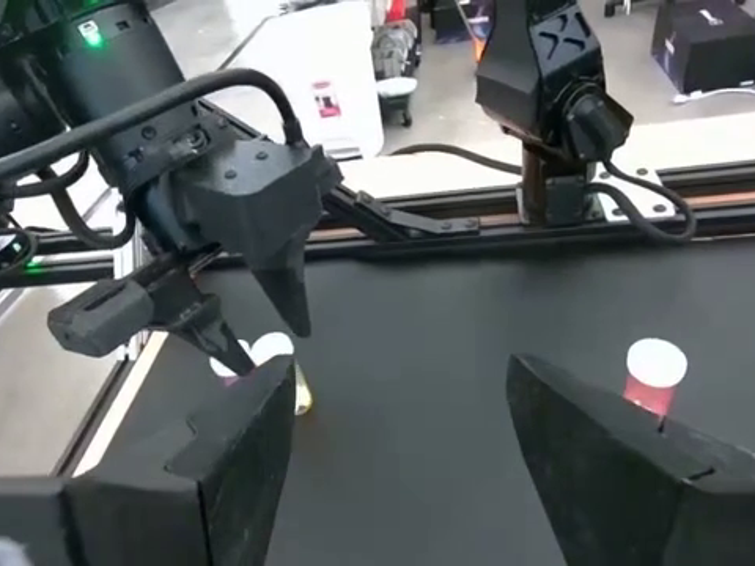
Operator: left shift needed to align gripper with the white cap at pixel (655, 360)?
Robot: No
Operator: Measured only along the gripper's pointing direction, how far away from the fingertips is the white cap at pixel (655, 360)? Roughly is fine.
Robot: About 13 cm
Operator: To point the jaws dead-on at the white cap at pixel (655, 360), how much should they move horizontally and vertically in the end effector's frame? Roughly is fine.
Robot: Right: 14 cm, down: 7 cm
